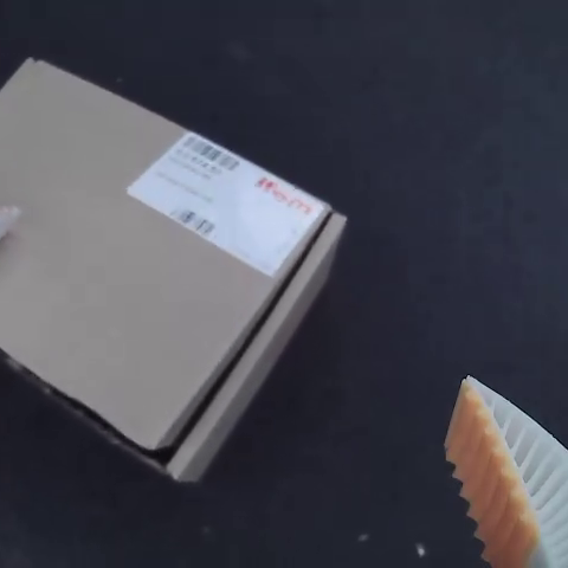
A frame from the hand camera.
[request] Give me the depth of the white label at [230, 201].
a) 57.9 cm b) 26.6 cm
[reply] b)
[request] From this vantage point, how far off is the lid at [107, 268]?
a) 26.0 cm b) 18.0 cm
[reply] a)
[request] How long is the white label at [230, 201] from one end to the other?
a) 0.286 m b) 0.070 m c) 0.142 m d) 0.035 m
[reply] b)
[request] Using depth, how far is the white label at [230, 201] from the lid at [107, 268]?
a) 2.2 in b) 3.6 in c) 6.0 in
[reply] a)
